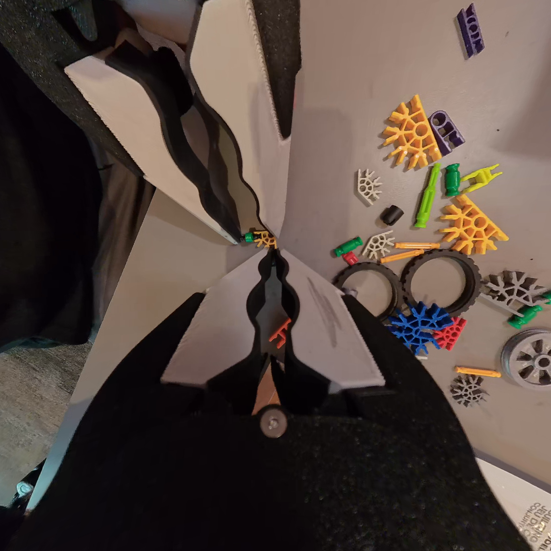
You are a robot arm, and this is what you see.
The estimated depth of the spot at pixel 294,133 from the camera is 0.144 m.
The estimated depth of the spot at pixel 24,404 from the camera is 1.133 m.
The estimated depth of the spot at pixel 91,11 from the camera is 0.067 m.
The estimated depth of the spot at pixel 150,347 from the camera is 0.073 m.
